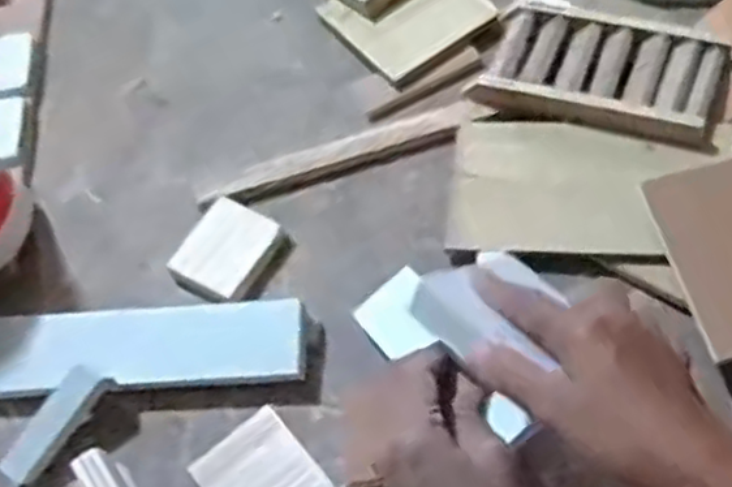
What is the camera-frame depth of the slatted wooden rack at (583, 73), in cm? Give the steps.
Edges: (496, 48), (725, 92)
Physical span across the view ≈ 16.6 cm
Span in the image = √((725 − 496)² + (92 − 48)²) = 233 px
Focal length ≈ 880 px
Depth = focal length × physical span / span in the image = 880 × 16.6 / 233 = 62.7 cm
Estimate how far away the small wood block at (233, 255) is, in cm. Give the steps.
Edges: (256, 211), (197, 295)
Physical span across the view ≈ 6.9 cm
Span in the image = √((256 − 197)² + (295 − 211)²) = 103 px
Depth = focal length × physical span / span in the image = 880 × 6.9 / 103 = 59.0 cm
